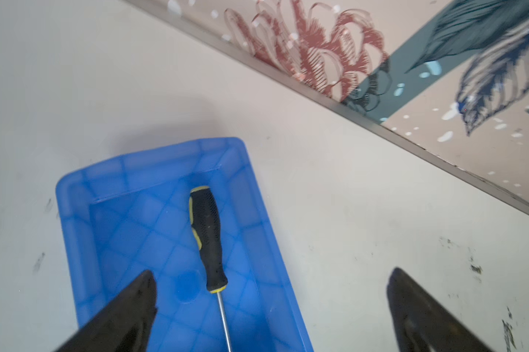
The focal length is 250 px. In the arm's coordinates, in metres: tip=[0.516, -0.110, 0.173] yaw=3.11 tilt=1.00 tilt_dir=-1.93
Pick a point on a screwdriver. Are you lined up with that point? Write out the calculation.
Screwdriver: pixel (207, 240)
Where the gripper would land if lowered vertically: (194, 272)
Error right in the picture ≈ 0.004 m
Error up in the picture ≈ 0.024 m
Picture right, in the arm's axes = (cos(yaw), sin(yaw)) = (cos(3.11), sin(3.11)) = (-1.000, 0.032)
Picture up, in the arm's axes = (-sin(yaw), cos(yaw)) = (-0.032, -1.000)
Move = error right × picture right + error up × picture up = 0.004 × (-1.000, 0.032) + 0.024 × (-0.032, -1.000) = (-0.005, -0.024) m
Goal = tip + move = (0.516, -0.110) + (-0.005, -0.024) = (0.511, -0.134) m
Length of the move = √((-0.005)² + (-0.024)²) = 0.025 m
Lined up (within 0.02 m)? 0.025 ≥ 0.02, so no
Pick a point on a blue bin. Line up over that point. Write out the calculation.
Blue bin: pixel (72, 229)
Where the gripper would land if lowered vertically: (194, 272)
Error right in the picture ≈ -0.087 m
Error up in the picture ≈ 0.024 m
Picture right, in the arm's axes = (cos(yaw), sin(yaw)) = (cos(3.11), sin(3.11)) = (-1.000, 0.032)
Picture up, in the arm's axes = (-sin(yaw), cos(yaw)) = (-0.032, -1.000)
Move = error right × picture right + error up × picture up = -0.087 × (-1.000, 0.032) + 0.024 × (-0.032, -1.000) = (0.086, -0.027) m
Goal = tip + move = (0.516, -0.110) + (0.086, -0.027) = (0.602, -0.137) m
Length of the move = √(0.086² + (-0.027)²) = 0.090 m
Lined up before moving (within 0.02 m)? 0.090 ≥ 0.02, so no
